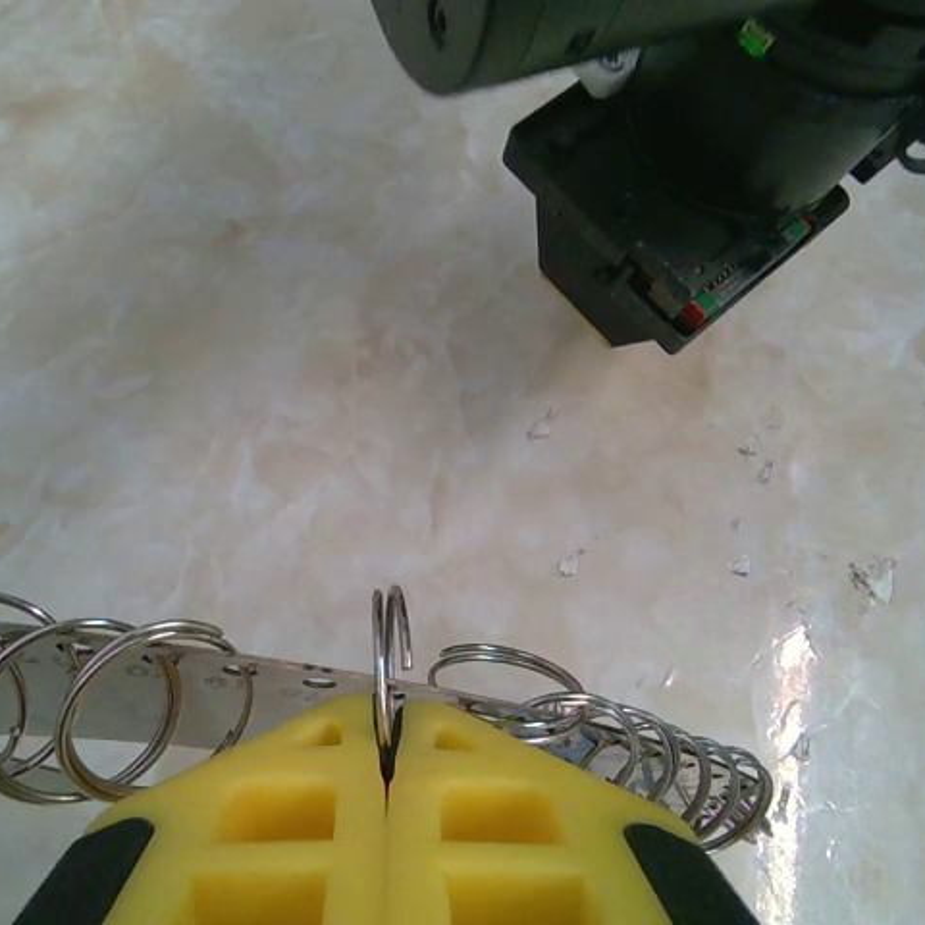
The horizontal offset in the image from the tool tip to the perforated metal strip at (270, 677) is 19 millimetres left.
